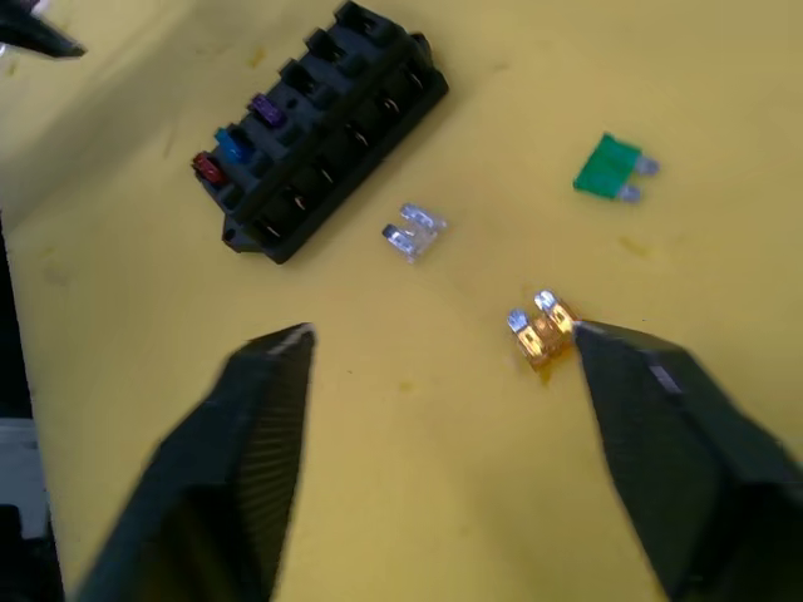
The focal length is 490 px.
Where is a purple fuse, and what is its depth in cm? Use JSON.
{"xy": [260, 105], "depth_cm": 18.0}
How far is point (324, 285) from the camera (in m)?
0.18
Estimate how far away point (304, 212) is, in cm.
18.5
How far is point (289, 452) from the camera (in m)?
0.08
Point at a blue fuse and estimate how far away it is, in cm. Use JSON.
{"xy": [239, 151], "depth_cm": 17.7}
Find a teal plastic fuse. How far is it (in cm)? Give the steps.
Pixel: (615, 159)
Opposite edges: (603, 196), (634, 147)
Span in the image = √((634 - 603)² + (196 - 147)²) = 58 px
Actual span ≈ 1.7 cm
Distance from the camera = focal length · actual span / span in the image = 490 · 1.7 / 58 = 14.4 cm
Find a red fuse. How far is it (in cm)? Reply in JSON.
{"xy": [205, 166], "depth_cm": 18.0}
